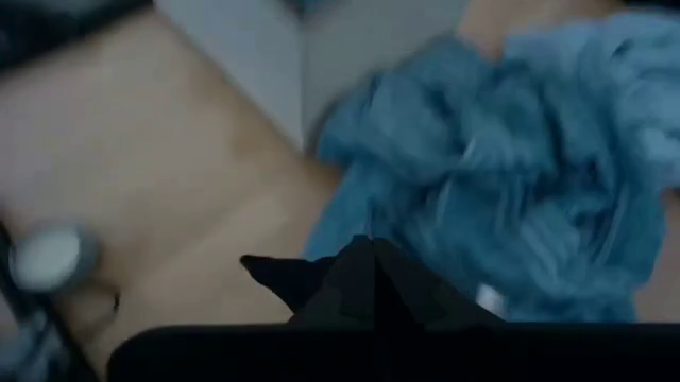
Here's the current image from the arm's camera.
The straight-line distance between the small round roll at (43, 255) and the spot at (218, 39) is 0.26 m.
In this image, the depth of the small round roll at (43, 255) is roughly 0.30 m.
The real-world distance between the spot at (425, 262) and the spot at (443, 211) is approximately 0.05 m.
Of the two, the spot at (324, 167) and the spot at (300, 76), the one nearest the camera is the spot at (300, 76).
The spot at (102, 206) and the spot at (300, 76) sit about 0.25 m from each other.
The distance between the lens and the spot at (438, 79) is 0.36 m.
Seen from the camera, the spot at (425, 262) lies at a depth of 0.34 m.
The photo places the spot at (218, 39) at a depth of 0.36 m.
